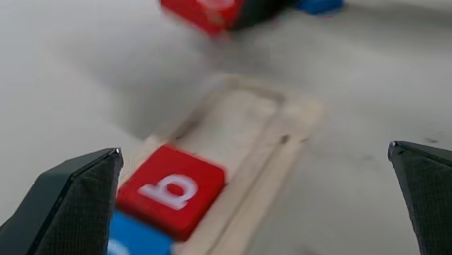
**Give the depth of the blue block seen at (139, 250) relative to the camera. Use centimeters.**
Looks like 12.1cm.

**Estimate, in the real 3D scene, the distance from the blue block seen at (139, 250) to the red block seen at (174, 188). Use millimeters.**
About 27mm apart.

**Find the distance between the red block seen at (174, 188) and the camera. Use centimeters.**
Around 14.0cm.

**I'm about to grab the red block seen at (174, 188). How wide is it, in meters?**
About 0.032m across.

